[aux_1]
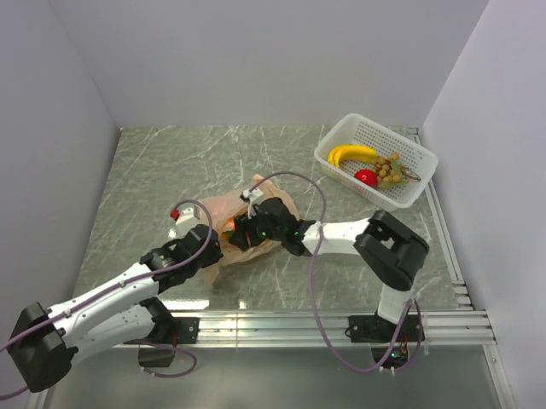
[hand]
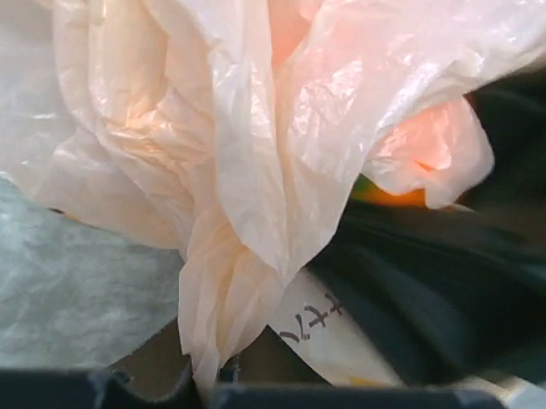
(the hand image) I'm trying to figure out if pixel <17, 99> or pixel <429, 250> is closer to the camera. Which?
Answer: pixel <429, 250>
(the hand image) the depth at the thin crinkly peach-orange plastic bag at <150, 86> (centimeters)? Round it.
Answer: 15
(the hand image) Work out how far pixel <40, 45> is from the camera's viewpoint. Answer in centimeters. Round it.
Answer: 17
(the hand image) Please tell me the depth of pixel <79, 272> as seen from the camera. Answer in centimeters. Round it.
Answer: 20
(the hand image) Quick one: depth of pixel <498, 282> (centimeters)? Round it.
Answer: 12
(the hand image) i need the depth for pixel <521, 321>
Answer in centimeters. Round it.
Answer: 12
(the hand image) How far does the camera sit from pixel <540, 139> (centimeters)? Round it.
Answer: 16
